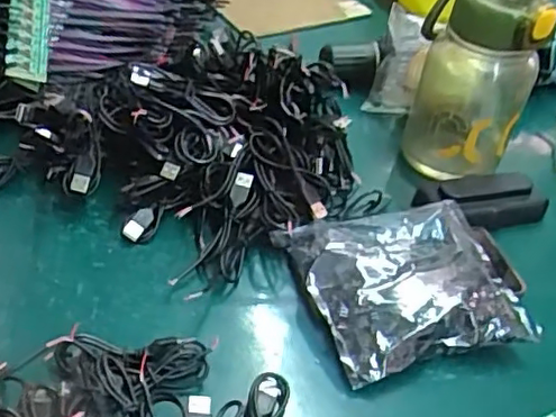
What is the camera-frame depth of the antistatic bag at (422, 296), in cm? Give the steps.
Opposite edges: (273, 234), (538, 338)
Actual size parallel to the image plane ≈ 20.2 cm
Size in pixels = √((538 - 273)² + (338 - 234)²) = 285 px
Focal length ≈ 680 px
Depth = focal length · actual size / size in pixels = 680 · 20.2 / 285 = 48.2 cm
